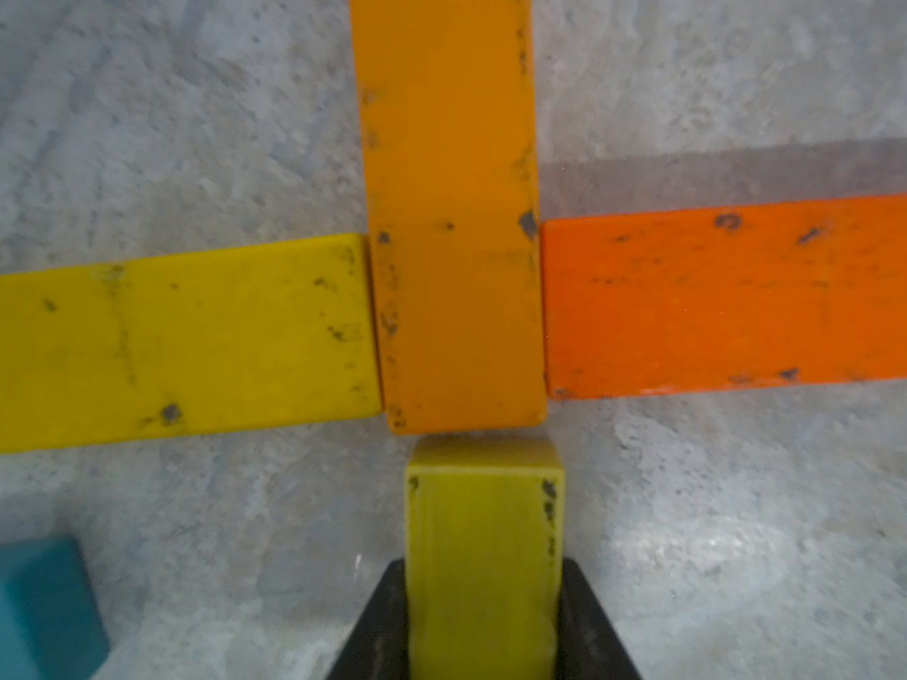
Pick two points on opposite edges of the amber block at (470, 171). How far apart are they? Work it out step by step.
Physical size ≈ 2.7 cm
Edge pixels: (365, 176), (537, 169)
Size in the image = √((537 − 365)² + (176 − 169)²) = 172 px
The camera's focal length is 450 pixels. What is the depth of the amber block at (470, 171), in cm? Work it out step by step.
Depth = focal length × physical size / size in the image = 450 × 2.7 / 172 = 7.1 cm
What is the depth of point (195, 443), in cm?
9.3
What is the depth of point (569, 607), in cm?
7.8
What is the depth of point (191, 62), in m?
0.082
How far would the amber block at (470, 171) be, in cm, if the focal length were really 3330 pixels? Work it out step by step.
Depth = focal length × physical size / size in the image = 3330 × 2.7 / 172 = 52.3 cm
